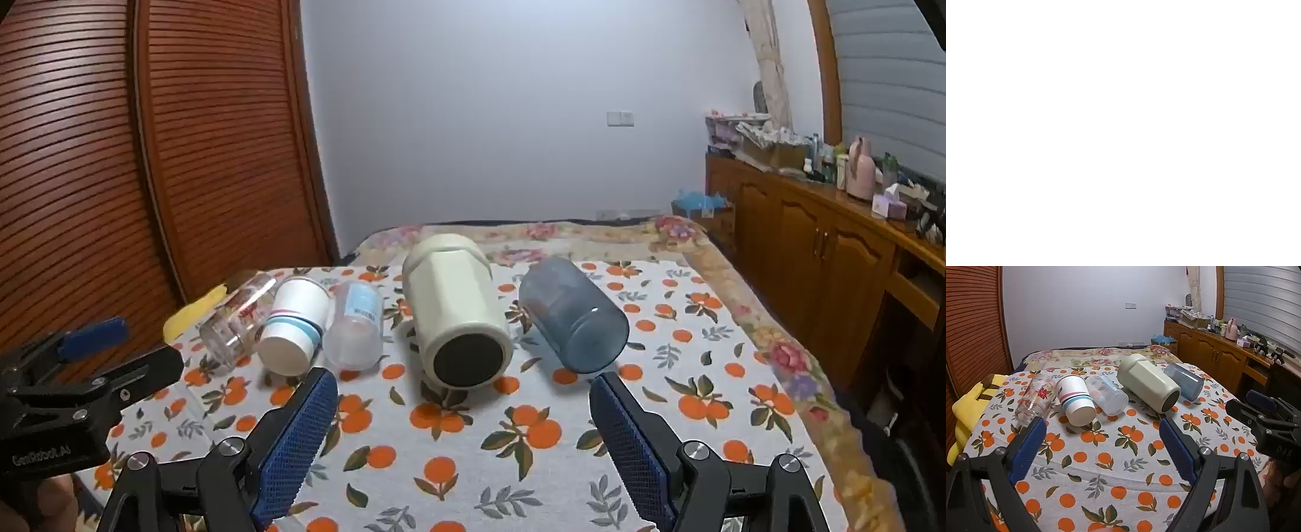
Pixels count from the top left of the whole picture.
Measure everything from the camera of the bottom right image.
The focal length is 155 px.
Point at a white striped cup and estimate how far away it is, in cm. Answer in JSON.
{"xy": [1076, 400], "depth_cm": 25.6}
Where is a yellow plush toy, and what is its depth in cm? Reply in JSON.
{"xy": [971, 400], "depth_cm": 40.2}
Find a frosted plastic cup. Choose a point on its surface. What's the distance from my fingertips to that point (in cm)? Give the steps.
Where the fingertips would meet: at (1103, 416), depth ≈ 13.1 cm
Frosted plastic cup: at (1107, 395), depth ≈ 28.3 cm
Ahead = object depth - fingertip depth = 28.3 - 13.1 = 15.2 cm
Right of the fingertips ≈ 0.8 cm
Down from the fingertips ≈ 0.0 cm
Total distance = sqrt(ahead^2 + right^2 + down^2) = sqrt(15.2^2 + 0.8^2 + 0.0^2) = 15.2 cm
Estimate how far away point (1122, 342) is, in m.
2.34
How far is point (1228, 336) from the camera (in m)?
1.22
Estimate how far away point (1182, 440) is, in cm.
7.6
